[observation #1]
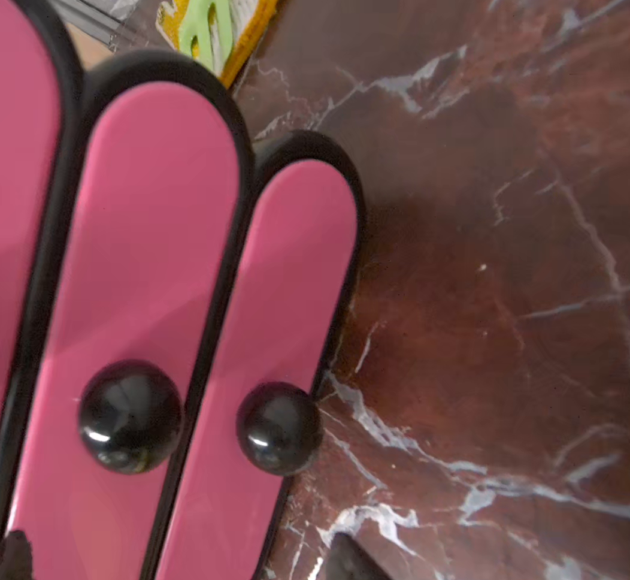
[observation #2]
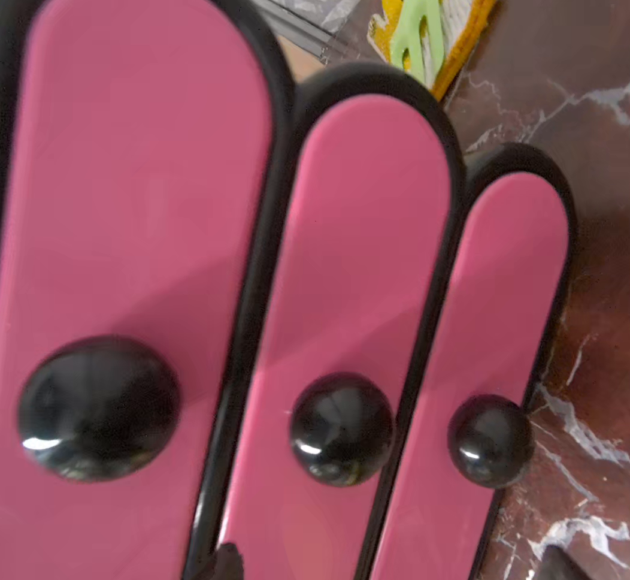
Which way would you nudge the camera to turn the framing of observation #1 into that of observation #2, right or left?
left
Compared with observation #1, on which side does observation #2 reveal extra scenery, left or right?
left
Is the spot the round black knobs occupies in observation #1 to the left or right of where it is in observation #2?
left
